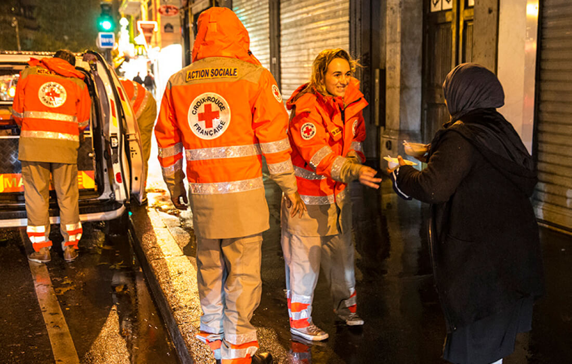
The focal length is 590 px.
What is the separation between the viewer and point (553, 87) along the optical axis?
19.5 feet

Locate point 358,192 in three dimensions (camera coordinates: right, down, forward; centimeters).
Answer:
(98, 14, 796)

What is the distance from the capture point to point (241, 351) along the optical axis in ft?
10.6

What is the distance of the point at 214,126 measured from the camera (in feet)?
10.1

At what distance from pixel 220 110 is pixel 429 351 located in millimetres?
1890

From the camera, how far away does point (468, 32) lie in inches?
302

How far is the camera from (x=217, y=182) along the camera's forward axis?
3.12 m

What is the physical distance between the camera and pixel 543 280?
8.68ft

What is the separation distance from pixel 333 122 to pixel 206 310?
133 centimetres

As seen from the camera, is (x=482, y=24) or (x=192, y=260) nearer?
(x=192, y=260)

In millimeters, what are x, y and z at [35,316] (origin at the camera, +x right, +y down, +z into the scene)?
(-1880, 1013, 4406)

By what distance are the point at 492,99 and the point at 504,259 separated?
0.69 m

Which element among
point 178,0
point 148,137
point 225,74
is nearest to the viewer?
point 225,74

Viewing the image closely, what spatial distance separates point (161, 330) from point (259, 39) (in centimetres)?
1182

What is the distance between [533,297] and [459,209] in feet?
1.84

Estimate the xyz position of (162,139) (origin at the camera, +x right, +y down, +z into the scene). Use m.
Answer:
(-0.69, -0.24, 3.30)

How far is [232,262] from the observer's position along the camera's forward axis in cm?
323

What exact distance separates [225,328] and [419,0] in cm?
671

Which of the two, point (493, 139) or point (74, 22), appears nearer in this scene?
point (493, 139)

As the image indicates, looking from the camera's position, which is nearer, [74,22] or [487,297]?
[487,297]

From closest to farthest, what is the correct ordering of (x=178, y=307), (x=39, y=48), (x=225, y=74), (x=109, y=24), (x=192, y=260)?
(x=225, y=74), (x=178, y=307), (x=192, y=260), (x=109, y=24), (x=39, y=48)

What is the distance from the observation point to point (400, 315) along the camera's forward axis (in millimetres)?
4047

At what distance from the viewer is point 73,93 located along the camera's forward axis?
17.4ft
